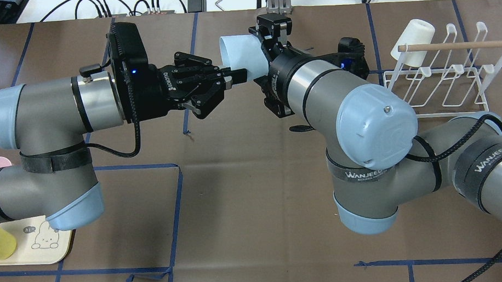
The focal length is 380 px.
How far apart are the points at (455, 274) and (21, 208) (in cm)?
75.1
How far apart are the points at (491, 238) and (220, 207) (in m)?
0.568
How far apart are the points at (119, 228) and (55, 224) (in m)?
0.335
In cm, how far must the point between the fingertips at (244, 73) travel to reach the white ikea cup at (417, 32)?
44.8
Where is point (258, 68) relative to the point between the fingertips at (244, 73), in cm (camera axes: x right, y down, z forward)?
2.1, -0.9, 0.7
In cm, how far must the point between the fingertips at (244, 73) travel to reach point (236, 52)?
3.4
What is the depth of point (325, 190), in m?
0.850
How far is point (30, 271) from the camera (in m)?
0.806
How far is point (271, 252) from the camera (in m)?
0.799
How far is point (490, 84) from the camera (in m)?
0.930
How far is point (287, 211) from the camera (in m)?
0.834
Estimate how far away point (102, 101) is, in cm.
48.7
